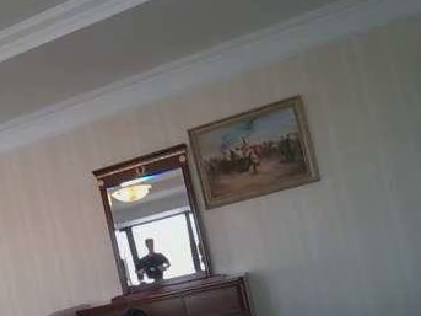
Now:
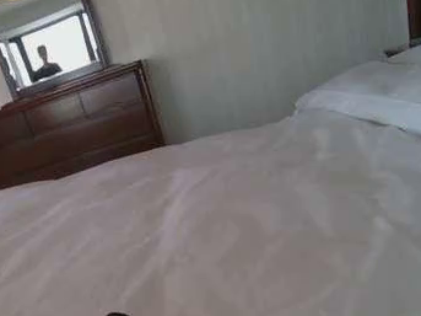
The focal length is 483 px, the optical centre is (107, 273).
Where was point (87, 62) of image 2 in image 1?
[192, 267]
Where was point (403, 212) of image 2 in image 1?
out of view
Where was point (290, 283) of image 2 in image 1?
out of view
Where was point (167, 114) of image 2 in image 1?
out of view
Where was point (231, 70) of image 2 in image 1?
[327, 290]
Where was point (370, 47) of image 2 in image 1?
out of view
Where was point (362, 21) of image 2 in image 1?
out of view
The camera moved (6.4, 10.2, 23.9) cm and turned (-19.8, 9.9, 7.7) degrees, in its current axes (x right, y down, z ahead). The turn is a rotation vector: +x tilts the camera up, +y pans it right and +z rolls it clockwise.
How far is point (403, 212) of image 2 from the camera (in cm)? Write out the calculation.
Match in image 1: out of view, so can't triangulate
Depth by eye ≈ 52.7 cm
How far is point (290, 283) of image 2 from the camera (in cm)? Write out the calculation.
Match in image 1: out of view, so can't triangulate
Depth by eye ≈ 47.0 cm
